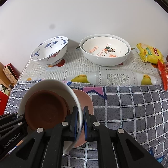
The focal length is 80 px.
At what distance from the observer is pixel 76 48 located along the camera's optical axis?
379mm

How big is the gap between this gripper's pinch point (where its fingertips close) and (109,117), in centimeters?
10.4

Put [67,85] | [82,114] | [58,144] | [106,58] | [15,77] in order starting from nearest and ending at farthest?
[58,144], [82,114], [67,85], [106,58], [15,77]

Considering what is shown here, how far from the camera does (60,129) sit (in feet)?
0.21

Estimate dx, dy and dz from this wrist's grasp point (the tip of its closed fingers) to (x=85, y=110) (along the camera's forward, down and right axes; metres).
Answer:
(-0.028, -0.009, 0.006)

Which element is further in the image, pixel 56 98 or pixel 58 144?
pixel 56 98

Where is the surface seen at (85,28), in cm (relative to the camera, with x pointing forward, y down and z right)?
(31.2, -26.2, 0.8)

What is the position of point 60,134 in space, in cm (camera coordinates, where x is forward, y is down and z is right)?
(5.9, 4.5, -2.1)

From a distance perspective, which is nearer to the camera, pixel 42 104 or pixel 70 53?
pixel 42 104

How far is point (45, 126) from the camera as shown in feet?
0.34

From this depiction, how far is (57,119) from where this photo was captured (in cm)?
11.2

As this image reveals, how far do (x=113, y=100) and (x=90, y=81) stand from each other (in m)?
0.09

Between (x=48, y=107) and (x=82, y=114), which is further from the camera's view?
(x=48, y=107)

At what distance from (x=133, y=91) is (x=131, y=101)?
3.5cm

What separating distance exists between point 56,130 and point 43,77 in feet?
0.94

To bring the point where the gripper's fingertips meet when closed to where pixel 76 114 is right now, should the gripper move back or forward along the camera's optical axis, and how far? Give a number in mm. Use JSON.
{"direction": "back", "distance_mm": 35}

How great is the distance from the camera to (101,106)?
0.678 feet

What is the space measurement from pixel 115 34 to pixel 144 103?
1.081ft

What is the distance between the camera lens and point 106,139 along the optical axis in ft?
0.17

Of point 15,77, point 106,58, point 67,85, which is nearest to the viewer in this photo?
point 67,85

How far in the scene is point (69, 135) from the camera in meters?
0.06

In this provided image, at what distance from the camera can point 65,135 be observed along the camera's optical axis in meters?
0.06

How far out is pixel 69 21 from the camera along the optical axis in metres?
0.28

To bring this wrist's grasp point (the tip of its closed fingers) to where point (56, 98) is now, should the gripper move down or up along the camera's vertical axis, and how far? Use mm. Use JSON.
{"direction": "up", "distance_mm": 22}

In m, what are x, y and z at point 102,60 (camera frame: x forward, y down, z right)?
(0.234, -0.071, 0.056)

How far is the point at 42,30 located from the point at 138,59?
492 mm

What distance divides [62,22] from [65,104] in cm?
37.2
